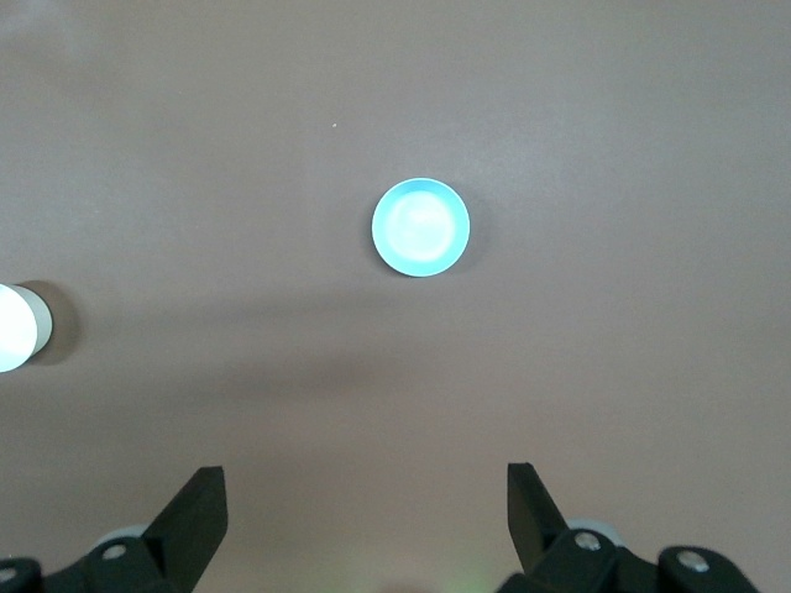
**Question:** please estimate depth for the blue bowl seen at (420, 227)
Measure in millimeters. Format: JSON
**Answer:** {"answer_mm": 628}

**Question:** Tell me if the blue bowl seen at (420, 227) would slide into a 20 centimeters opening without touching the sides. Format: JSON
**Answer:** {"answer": true}

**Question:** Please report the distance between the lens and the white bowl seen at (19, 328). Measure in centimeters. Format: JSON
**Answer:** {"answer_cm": 60.6}

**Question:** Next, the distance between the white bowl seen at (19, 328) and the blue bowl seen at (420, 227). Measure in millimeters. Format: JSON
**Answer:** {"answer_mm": 532}

